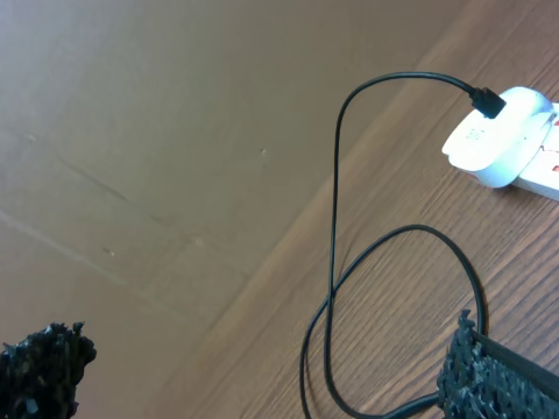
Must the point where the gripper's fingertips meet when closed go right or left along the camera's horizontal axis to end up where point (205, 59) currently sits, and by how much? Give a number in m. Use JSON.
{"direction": "left", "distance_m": 0.106}

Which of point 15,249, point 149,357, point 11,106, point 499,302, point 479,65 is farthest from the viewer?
point 149,357

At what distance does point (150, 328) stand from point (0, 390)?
26.80 inches

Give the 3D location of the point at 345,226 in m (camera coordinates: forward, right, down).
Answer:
(0.491, 0.084, 0.022)

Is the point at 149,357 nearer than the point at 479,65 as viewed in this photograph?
No

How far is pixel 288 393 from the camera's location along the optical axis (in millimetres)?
393

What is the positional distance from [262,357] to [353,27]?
48.5 cm

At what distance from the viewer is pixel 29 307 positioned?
2.136 ft

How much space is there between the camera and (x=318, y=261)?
0.499 meters

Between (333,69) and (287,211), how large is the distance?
0.238 meters

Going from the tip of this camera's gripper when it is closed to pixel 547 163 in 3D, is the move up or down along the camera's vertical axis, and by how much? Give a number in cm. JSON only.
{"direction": "up", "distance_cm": 6.5}

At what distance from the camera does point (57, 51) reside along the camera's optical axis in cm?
52.7

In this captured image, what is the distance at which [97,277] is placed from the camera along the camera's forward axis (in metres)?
0.647

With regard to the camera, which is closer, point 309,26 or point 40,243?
point 309,26

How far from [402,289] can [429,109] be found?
25.1 cm

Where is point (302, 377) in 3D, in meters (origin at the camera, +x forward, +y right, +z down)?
(0.381, 0.023, 0.169)

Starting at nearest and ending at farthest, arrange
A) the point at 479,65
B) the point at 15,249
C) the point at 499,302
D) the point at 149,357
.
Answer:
1. the point at 499,302
2. the point at 479,65
3. the point at 15,249
4. the point at 149,357

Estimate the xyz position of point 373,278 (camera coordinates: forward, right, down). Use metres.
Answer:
(0.385, 0.094, 0.070)

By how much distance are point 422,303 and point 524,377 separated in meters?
0.259

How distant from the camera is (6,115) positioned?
0.548 m

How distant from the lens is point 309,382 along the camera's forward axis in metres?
0.377

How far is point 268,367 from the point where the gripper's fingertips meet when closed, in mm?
393

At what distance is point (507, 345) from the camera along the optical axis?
0.785 ft

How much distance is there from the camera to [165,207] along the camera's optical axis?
62.0cm

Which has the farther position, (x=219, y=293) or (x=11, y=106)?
(x=219, y=293)

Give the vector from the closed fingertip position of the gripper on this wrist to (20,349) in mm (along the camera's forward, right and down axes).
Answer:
(-22, -48, -6)

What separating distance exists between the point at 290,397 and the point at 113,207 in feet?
1.347
